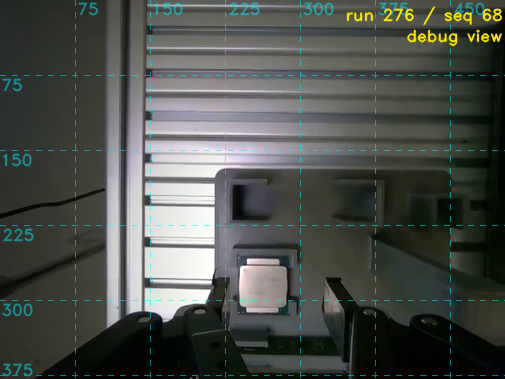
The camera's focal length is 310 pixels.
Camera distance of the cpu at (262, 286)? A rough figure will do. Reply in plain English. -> The distance from the camera to the cpu at (262, 286) is 27 centimeters.
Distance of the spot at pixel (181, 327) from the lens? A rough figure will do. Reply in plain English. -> The picture puts the spot at pixel (181, 327) at a depth of 11 centimeters.
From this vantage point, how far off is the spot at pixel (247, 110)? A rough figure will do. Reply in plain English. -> The camera depth at the spot at pixel (247, 110) is 29 centimeters.
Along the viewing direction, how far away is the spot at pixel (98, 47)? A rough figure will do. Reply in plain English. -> In this image, the depth of the spot at pixel (98, 47) is roughly 111 centimeters.
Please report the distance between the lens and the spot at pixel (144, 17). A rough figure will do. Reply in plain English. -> The camera is separated from the spot at pixel (144, 17) by 29 centimeters.
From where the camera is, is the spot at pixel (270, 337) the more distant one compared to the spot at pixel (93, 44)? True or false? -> False
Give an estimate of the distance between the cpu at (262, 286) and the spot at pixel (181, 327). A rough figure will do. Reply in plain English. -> distance from the cpu at (262, 286) to the spot at pixel (181, 327) is roughly 17 centimeters
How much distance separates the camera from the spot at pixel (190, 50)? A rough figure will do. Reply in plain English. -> Looking through the camera, the spot at pixel (190, 50) is about 29 centimeters away.
